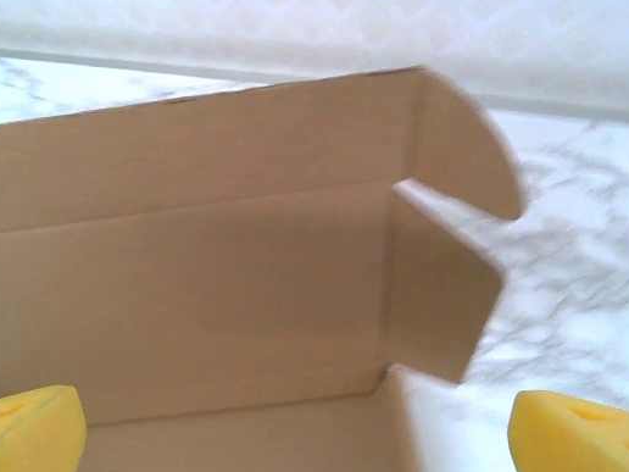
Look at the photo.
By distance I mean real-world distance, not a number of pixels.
Prompt: What's the length of the vector from the spot at pixel (184, 331) to the spot at pixel (280, 118)? Tell me briefly.
Response: Best guess: 14.2 cm.

Prompt: Which sits in front relative to the camera, the spot at pixel (40, 14) or the spot at pixel (427, 31)? Answer in a sentence.
Response: The spot at pixel (427, 31) sits closer.

Prompt: The spot at pixel (184, 331) is how far from the camera? Tell me briefly.
Response: Depth: 24.5 cm.

Prompt: Measure the straight-line distance from the spot at pixel (227, 410) to the spot at pixel (319, 205). Answer in a sentence.
Response: It's about 21.8 cm.

Prompt: What's the spatial distance between the spot at pixel (332, 294) and the spot at pixel (427, 31)? Tell me briefly.
Response: ~32.8 cm

